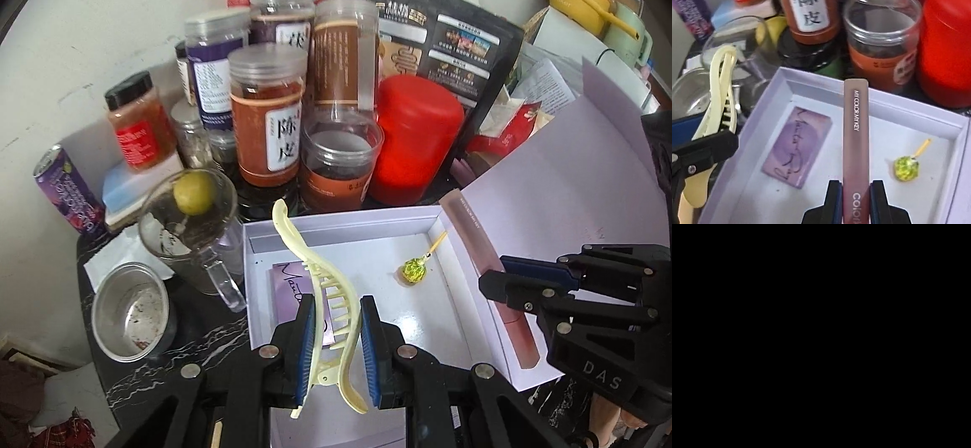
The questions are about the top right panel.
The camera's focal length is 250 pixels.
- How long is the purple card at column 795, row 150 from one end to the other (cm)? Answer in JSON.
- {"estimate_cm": 8.9}
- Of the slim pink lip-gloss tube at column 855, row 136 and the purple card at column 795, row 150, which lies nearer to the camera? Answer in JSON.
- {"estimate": "slim pink lip-gloss tube"}
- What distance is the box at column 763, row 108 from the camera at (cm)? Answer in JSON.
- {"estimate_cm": 27.5}
